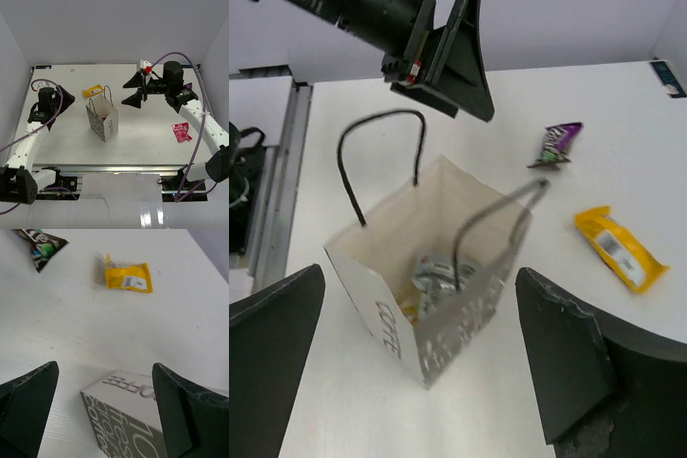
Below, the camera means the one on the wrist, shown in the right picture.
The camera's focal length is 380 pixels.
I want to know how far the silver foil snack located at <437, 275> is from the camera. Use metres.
0.442 metres.

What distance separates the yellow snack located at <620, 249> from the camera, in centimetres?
50.1 centimetres.

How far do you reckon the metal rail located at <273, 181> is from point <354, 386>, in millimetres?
357 millimetres.

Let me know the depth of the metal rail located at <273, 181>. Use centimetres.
58.8 centimetres.

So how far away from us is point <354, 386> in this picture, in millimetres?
420 millimetres.

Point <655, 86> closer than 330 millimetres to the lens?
No.

